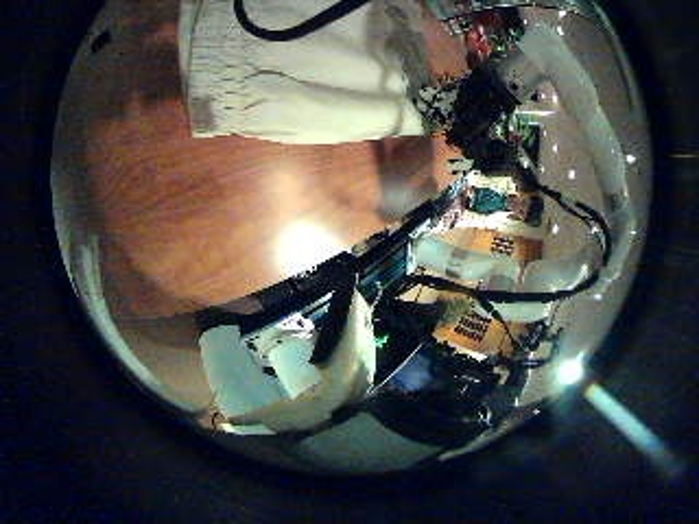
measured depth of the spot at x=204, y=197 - 4.5in
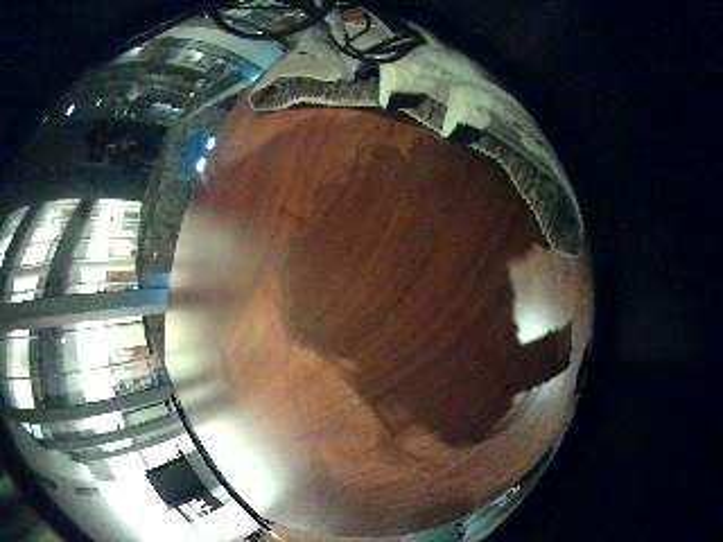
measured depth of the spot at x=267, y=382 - 5.6in
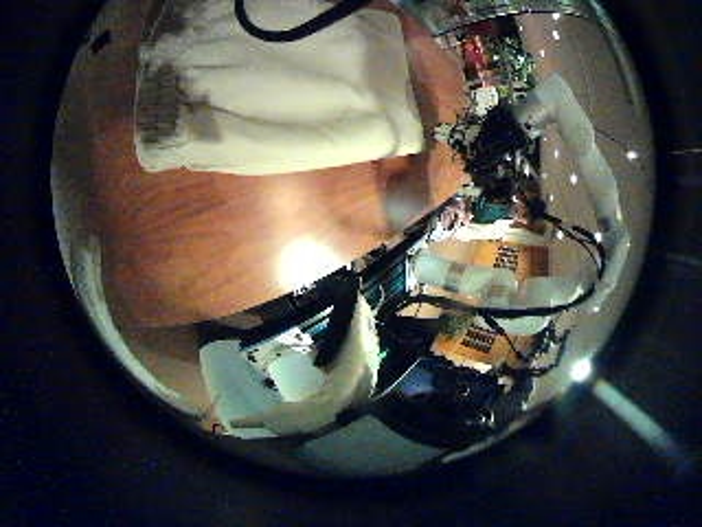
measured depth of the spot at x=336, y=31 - 7.5in
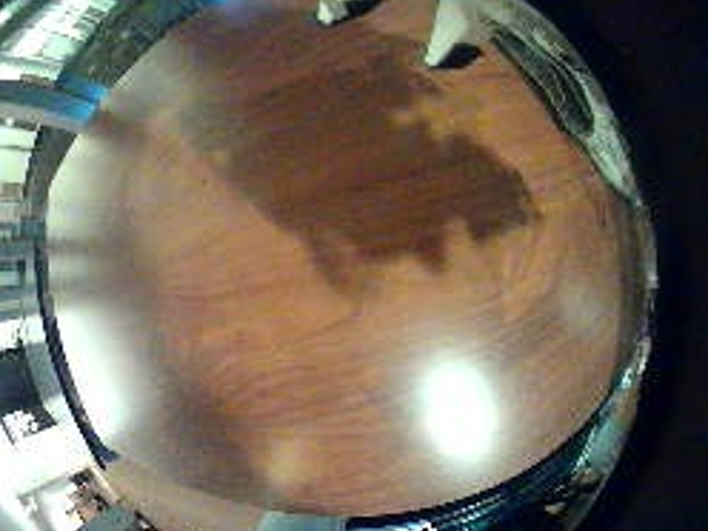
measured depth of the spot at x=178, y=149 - 4.8in
